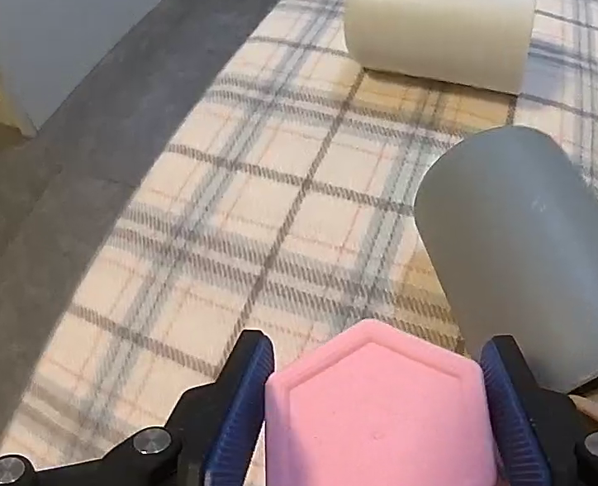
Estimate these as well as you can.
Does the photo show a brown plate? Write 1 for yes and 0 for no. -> 0
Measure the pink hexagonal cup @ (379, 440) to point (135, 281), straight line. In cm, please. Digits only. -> 17.4
